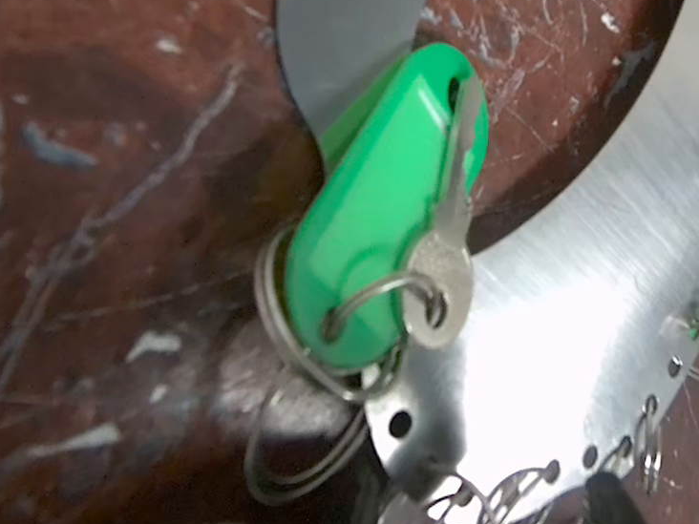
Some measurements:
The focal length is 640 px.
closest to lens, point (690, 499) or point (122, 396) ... Point (122, 396)
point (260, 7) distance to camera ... 8.4 cm
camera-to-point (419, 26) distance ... 9.7 cm
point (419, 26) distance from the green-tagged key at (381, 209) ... 3.0 cm
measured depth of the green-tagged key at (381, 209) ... 8.8 cm
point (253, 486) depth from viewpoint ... 9.7 cm
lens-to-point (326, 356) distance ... 8.5 cm
